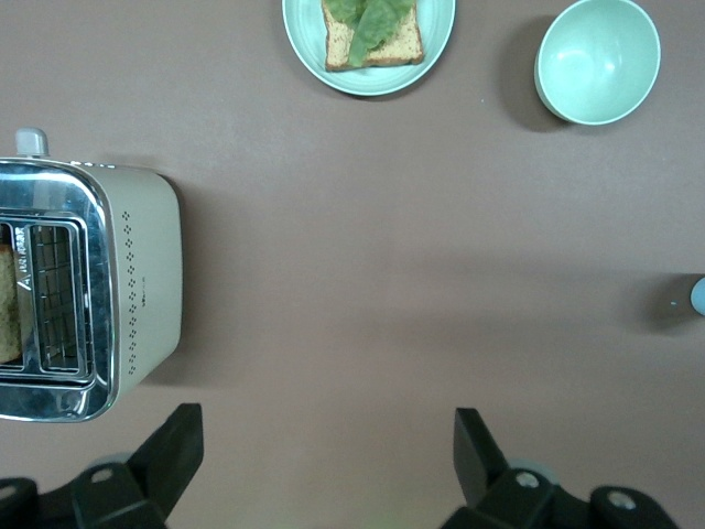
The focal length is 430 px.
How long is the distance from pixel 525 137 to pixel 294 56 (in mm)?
305

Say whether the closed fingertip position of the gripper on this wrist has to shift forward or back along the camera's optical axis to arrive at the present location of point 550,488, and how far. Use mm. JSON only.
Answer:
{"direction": "back", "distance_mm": 62}

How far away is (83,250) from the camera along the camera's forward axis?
384 mm

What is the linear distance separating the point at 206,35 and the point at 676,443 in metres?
0.846

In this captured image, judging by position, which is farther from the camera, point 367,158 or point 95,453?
point 95,453

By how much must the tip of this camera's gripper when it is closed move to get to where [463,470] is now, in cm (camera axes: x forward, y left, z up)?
(-2.8, -4.5, -0.2)

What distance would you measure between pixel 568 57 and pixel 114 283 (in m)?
0.564

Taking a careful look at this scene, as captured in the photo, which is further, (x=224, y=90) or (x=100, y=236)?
(x=224, y=90)

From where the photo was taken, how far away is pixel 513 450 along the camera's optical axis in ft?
2.016

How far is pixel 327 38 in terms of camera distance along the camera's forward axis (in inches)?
19.61

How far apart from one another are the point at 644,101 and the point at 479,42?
0.222m

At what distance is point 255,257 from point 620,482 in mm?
622

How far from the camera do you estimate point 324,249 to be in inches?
22.08

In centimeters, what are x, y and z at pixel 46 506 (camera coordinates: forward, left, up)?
(10.0, 7.3, -5.6)

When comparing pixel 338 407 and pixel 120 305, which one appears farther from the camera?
pixel 338 407

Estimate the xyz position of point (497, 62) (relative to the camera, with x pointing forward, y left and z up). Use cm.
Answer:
(52.2, -17.4, 25.5)

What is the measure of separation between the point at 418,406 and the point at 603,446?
27.9 centimetres

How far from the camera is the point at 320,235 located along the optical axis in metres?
0.558

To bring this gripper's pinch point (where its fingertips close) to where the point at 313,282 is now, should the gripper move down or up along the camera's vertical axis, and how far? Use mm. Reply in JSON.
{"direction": "up", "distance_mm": 44}

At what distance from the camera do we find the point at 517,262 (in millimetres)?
566

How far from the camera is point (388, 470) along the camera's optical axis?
619mm

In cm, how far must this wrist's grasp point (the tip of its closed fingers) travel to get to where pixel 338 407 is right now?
45.6

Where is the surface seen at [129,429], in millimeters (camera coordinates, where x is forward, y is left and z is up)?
(605, 324, -229)

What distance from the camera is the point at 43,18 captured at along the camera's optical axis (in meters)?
0.510

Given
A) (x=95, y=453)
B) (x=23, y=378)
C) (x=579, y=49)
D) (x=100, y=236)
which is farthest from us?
(x=95, y=453)

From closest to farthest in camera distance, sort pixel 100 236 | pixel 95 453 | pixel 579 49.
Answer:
pixel 100 236 < pixel 579 49 < pixel 95 453

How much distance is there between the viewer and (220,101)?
0.528 meters
